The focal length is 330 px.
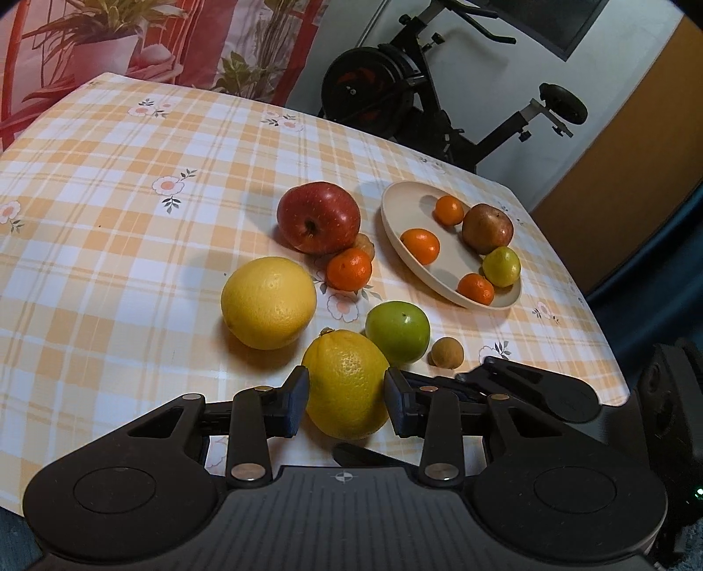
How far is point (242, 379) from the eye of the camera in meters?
0.19

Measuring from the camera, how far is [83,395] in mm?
139

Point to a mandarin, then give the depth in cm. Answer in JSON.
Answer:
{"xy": [349, 269], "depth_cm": 24.9}

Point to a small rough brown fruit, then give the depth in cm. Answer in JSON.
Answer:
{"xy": [446, 352], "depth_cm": 24.8}

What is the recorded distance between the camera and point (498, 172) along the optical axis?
4.365 feet

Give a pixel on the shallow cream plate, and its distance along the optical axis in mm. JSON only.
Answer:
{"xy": [396, 211], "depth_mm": 357}

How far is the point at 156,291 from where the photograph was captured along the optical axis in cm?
20.0

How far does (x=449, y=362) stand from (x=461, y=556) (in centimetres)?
21.9

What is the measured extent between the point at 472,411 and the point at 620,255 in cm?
99.6

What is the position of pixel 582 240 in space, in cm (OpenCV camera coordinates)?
(70.4, -16.8, 77.5)

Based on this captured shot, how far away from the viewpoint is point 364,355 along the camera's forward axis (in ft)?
0.48

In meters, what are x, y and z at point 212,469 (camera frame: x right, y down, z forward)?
(-0.070, 0.092, 0.149)

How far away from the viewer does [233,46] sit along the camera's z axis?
23.53 inches

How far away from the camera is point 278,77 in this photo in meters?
0.83

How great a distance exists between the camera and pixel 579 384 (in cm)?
16.9

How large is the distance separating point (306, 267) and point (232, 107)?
306 mm

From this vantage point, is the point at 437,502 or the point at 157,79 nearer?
the point at 437,502

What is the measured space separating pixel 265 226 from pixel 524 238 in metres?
0.46

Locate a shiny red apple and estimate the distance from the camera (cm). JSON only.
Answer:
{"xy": [319, 218], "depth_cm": 24.2}

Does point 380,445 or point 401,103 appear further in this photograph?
point 401,103

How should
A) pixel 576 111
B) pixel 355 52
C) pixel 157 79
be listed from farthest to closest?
pixel 355 52, pixel 576 111, pixel 157 79
